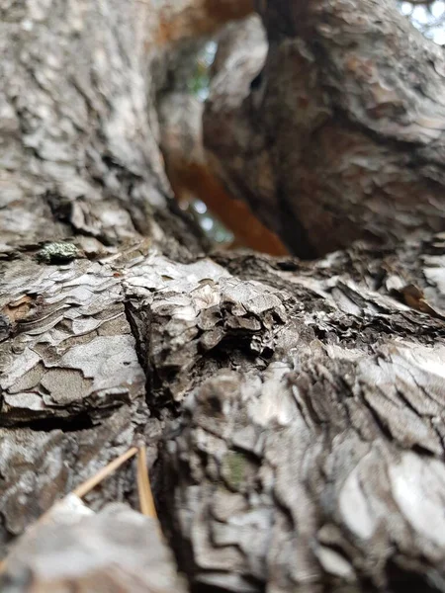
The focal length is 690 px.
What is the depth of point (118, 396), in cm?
19.2
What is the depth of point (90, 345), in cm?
20.5
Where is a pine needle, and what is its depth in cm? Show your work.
Location: (144, 486)
Opposite edges: (139, 447), (148, 516)
Size in pixels = sqrt((148 - 139)^2 + (516 - 447)^2) = 70 px
Actual size ≈ 1.8 cm
Depth = focal length * actual size / size in pixels = 690 * 1.8 / 70 = 17.7 cm
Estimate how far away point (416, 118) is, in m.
0.257
